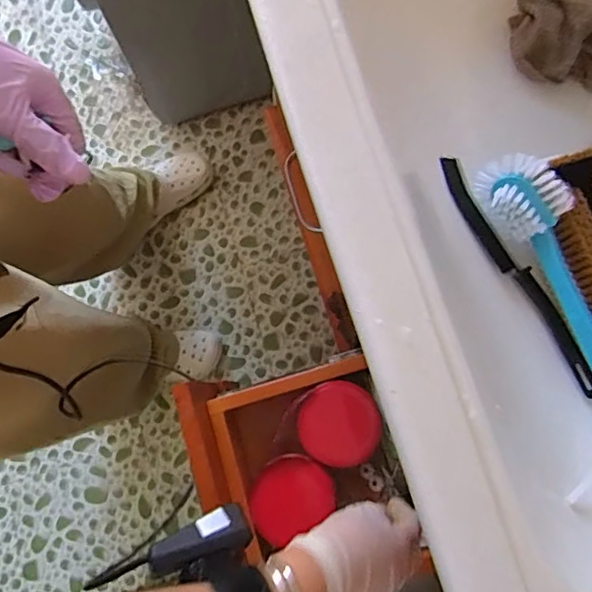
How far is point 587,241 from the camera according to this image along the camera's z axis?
41.2cm

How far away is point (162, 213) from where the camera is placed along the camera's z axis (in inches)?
47.43

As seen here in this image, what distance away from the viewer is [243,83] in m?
1.222

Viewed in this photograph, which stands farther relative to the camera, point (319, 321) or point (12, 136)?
point (319, 321)

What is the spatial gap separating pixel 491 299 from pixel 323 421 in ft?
0.729

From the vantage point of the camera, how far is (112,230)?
937mm

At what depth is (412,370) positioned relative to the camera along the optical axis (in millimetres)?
315

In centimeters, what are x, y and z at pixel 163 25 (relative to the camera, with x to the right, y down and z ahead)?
(-27.9, -56.8, 114.5)

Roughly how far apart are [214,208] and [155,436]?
0.514 m

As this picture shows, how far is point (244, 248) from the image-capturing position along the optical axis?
1.228 meters

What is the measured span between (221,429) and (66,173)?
0.310 meters

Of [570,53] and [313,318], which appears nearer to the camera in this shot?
[570,53]

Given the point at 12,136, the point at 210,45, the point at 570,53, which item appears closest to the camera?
the point at 12,136

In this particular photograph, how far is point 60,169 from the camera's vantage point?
0.327 metres

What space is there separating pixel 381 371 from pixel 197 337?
2.897ft

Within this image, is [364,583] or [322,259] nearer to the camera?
[364,583]

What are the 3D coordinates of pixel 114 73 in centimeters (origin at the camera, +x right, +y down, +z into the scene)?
(-44.4, -54.2, 132.7)

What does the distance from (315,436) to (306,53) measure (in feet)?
1.168

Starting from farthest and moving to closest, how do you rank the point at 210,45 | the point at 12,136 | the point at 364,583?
1. the point at 210,45
2. the point at 364,583
3. the point at 12,136

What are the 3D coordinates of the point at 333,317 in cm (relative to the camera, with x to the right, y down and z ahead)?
(5.6, 3.2, 83.8)

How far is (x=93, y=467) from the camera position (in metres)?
1.153

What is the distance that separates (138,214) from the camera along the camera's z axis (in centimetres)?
103.3

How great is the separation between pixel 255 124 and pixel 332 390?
88.9cm
